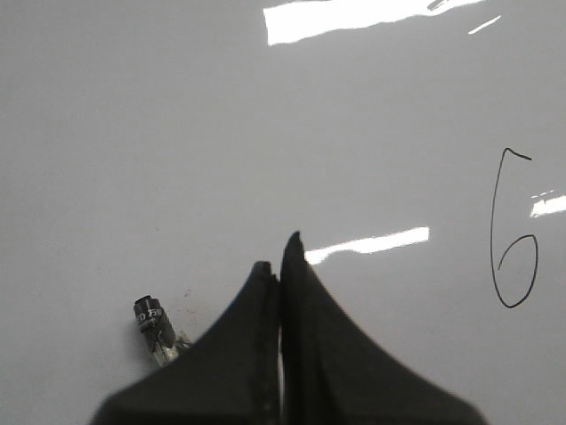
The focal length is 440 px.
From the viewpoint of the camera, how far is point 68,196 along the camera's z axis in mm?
377

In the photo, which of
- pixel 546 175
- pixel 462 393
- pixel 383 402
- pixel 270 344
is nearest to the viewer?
pixel 383 402

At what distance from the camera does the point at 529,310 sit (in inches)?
14.86

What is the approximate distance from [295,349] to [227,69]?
349mm

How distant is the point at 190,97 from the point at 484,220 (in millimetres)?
286

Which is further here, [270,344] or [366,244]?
[366,244]

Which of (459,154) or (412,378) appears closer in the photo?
(412,378)

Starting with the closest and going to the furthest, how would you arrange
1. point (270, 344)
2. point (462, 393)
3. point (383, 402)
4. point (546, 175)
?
1. point (383, 402)
2. point (270, 344)
3. point (462, 393)
4. point (546, 175)

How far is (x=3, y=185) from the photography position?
14.82 inches

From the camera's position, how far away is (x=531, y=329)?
14.75 inches

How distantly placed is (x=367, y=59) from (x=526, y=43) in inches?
6.09

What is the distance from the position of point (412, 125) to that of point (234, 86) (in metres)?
0.17

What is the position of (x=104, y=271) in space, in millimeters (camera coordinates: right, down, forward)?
(-149, 49, 369)

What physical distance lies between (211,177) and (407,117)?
0.617 feet

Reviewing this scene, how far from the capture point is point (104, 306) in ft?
1.20

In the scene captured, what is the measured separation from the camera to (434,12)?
41.4cm

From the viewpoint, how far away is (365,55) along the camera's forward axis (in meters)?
0.41

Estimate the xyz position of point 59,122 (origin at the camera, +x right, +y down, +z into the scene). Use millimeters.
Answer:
(-198, -80, 386)

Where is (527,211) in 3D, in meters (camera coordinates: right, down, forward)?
(0.217, -0.001, 0.391)

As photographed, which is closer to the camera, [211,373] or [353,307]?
[211,373]

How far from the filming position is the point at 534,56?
1.355ft

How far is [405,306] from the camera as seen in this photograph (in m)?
0.38

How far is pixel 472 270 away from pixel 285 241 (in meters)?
0.16
